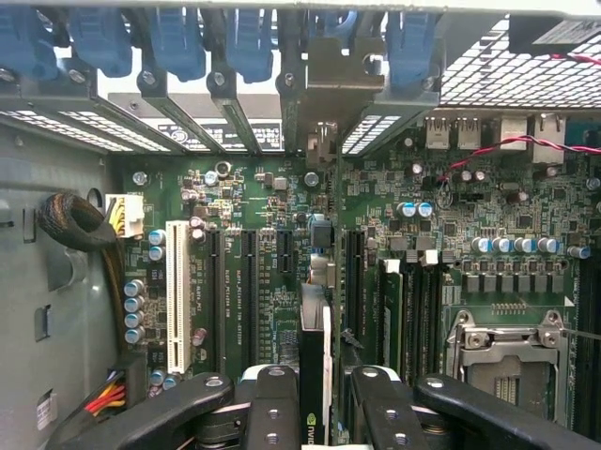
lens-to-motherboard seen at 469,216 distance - 8.7 inches
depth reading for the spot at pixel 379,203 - 8.6 inches
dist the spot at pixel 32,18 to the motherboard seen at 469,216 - 8.5 inches
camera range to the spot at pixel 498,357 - 8.6 inches
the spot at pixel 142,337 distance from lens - 8.5 inches
